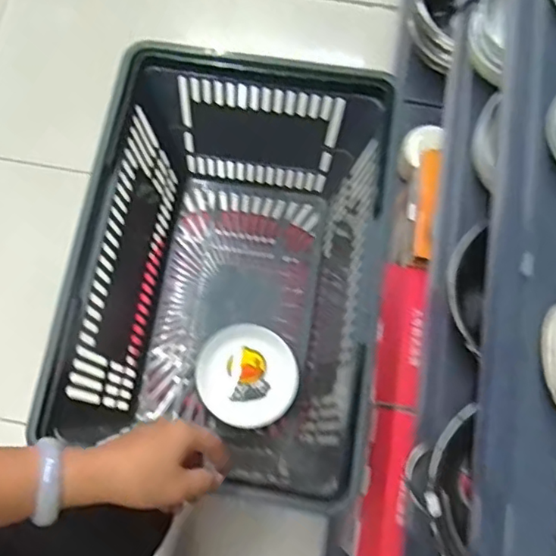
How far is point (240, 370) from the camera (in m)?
0.75
